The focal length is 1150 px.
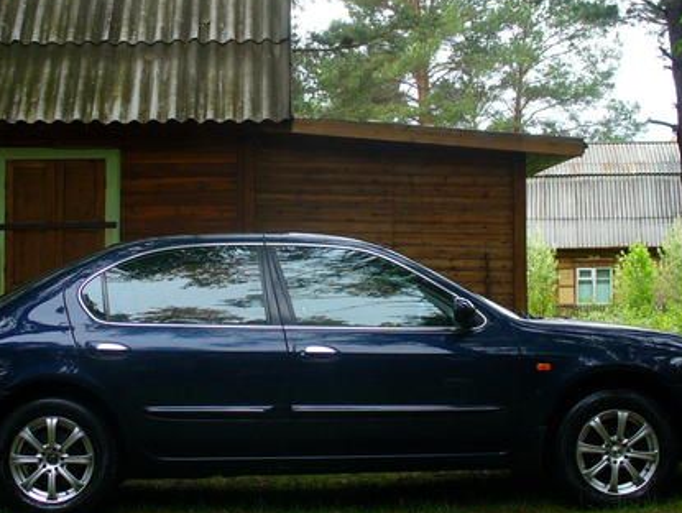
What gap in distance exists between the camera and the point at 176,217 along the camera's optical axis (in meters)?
11.4

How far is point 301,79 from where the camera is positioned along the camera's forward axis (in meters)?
32.0

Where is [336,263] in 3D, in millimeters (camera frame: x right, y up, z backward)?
(-30, -45, -6996)

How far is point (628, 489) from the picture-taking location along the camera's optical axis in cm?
684

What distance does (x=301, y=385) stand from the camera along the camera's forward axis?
6.64 metres

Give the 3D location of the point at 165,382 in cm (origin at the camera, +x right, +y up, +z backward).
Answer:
(-100, -72, -655)

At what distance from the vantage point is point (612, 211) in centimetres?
4379

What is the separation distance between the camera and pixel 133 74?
10.8m

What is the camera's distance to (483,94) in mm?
38051

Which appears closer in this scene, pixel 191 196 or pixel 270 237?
pixel 270 237

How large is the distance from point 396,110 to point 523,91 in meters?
7.01

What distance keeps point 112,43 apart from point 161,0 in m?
0.82

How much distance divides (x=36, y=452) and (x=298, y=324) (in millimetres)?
1657

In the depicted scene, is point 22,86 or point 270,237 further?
point 22,86

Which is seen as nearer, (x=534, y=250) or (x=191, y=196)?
(x=191, y=196)

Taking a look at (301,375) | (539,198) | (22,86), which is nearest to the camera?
(301,375)

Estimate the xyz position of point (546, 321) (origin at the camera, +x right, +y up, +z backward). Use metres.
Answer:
(1.26, -0.40, -7.13)

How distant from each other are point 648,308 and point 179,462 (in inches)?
947

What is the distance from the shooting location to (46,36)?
11.2 metres

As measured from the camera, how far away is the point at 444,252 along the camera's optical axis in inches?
463

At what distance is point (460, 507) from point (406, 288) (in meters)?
1.37

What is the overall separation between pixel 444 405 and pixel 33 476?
93.8 inches

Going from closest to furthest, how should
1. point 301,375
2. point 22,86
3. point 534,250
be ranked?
point 301,375
point 22,86
point 534,250
